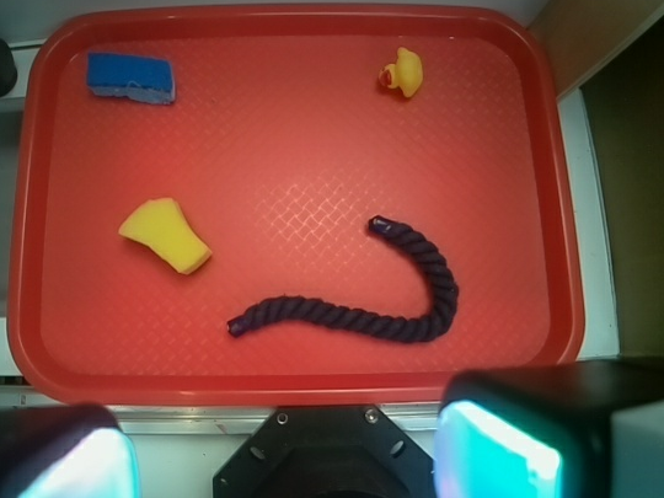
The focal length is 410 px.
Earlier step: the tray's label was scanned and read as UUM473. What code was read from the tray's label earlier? The label was read as UUM473.
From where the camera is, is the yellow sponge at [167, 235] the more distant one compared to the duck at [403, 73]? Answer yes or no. No
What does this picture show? It shows a red tray, seen from above, with two sponges, a toy duck and a dark rope on it.
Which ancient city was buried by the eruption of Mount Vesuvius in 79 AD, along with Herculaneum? It was Pompeii.
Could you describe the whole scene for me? A red tray with a textured surface holds a blue sponge, a yellow sponge, a small yellow rubber duck and a dark twisted rope. The rope lies in a curve across the lower part of the tray. Dark gripper parts with glowing cyan patches show along the bottom edge.
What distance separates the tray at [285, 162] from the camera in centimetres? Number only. 30.0
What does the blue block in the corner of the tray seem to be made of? It seems to be made of sponge or foam.
